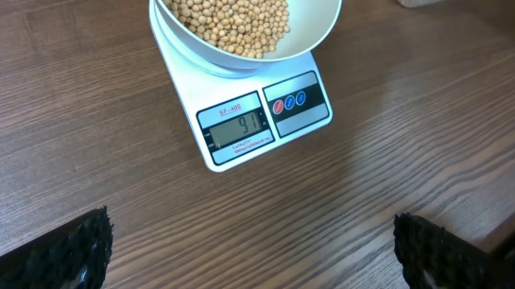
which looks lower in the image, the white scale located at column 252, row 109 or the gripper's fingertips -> The gripper's fingertips are lower in the image.
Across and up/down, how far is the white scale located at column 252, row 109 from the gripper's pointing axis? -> It's 1 cm left and 5 cm down in the gripper's frame.
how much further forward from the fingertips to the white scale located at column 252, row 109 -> 21 cm from the fingertips.
